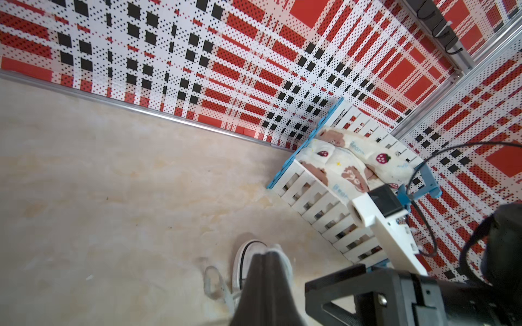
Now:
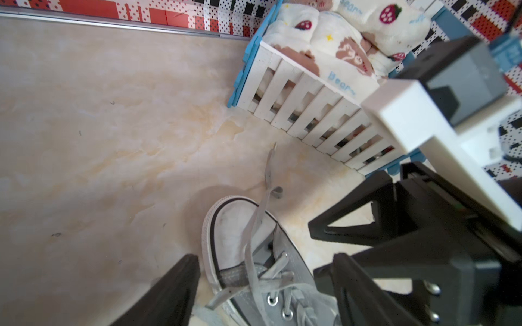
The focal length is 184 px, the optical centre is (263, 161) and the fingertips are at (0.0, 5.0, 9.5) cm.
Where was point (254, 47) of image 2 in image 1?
[290, 161]
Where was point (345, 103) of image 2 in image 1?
[341, 205]
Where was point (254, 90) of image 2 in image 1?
[285, 183]
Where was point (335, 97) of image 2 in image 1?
[335, 200]
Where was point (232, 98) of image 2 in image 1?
[270, 184]
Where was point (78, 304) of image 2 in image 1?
[169, 266]
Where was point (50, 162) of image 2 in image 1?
[177, 191]
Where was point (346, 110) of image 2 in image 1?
[342, 211]
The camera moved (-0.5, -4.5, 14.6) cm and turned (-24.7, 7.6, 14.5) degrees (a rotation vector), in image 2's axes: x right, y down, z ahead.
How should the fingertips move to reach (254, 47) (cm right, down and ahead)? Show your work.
Same point in image 1: (290, 161)
Lens distortion: small, but non-square pixels can throw off triangulation
Depth by eye ≈ 22.1 cm
Right of the camera ≈ -1.1 cm
Down from the camera ≈ -12.8 cm
From the fingertips = (right, down, depth) - fingertips = (-1.1, -12.8, 22.1) - (0.0, 5.0, 9.5) = (-1.1, -17.8, 12.6) cm
Between the fingers? no
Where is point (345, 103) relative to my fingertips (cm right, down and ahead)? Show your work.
Same point in image 1: (341, 205)
Lens distortion: small
Without the rotation = (341, 205) rotated by (24.7, -7.6, -14.5) degrees = (312, 108)
Shift in x = 312 - 345 = -33 px
Pixels from centre = 312 - 263 = 49 px
Depth = (focal length * move right - pixels from centre * move ahead) / shift = (184 * (-0.5) - 49 * 14.6) / (-33) = (-92 - 715.4) / (-33) = -807.4 / (-33) = 24.5 cm
Right of the camera ≈ 10.9 cm
Down from the camera ≈ -7.2 cm
From the fingertips = (right, down, depth) - fingertips = (10.9, -7.2, 24.5) - (0.0, 5.0, 9.5) = (10.9, -12.2, 15.0) cm
Between the fingers? no
